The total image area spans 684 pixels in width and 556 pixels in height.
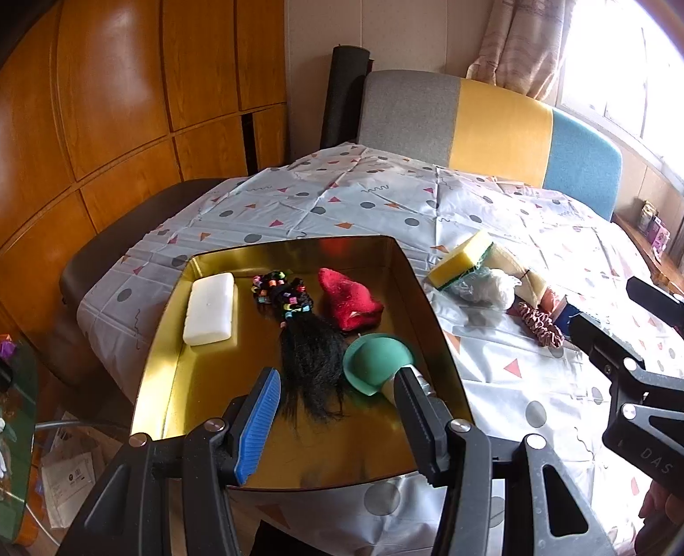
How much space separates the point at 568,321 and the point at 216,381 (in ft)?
1.46

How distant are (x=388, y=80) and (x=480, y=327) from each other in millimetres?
1014

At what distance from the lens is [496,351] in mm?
271

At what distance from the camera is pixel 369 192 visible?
1.892ft

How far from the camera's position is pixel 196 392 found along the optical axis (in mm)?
229

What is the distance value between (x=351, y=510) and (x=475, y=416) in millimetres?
143

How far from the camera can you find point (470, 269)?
30.3cm

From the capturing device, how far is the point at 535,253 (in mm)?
441

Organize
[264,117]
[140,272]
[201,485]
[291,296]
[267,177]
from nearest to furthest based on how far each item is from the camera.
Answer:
[201,485] → [291,296] → [140,272] → [267,177] → [264,117]

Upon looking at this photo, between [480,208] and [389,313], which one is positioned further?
[480,208]

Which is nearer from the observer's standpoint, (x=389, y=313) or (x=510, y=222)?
(x=389, y=313)

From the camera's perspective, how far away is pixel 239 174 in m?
1.12

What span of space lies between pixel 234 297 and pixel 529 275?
401 millimetres

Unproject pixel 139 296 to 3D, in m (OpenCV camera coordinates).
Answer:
(-0.315, 0.022, 0.337)

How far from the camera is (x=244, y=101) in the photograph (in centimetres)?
96.7

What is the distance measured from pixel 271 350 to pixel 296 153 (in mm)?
1406

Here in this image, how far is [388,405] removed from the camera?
0.743 ft

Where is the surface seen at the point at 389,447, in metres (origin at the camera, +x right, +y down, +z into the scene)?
(0.041, 0.143, 0.197)

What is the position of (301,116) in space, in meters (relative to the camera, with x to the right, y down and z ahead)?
(-0.213, -0.888, 1.290)

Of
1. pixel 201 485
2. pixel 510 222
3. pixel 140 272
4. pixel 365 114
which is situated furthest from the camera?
pixel 365 114

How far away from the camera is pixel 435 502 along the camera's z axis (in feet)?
0.51

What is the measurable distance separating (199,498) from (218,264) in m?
0.34

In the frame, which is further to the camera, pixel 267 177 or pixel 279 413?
pixel 267 177
